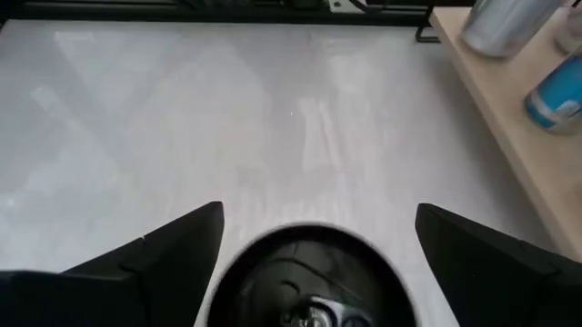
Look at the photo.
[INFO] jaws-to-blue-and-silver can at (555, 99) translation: 21 centimeters to the right, 2 centimeters up and 16 centimeters forward.
